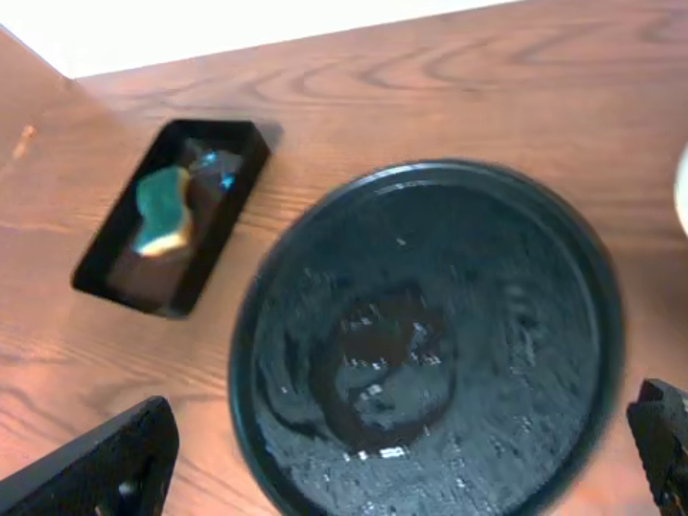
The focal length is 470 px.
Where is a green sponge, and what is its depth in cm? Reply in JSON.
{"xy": [164, 234], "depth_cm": 57.2}
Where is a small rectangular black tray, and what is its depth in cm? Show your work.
Pixel: (155, 285)
Edge pixels: (126, 304), (218, 121)
Apparent size = sqrt((218 - 126)**2 + (304 - 121)**2) = 205 px
True size ~ 26.3 cm
Distance from the camera = focal length * true size / apparent size = 470 * 26.3 / 205 = 60.3 cm
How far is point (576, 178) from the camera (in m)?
0.439
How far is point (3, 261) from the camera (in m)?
0.729
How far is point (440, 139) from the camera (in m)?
0.519
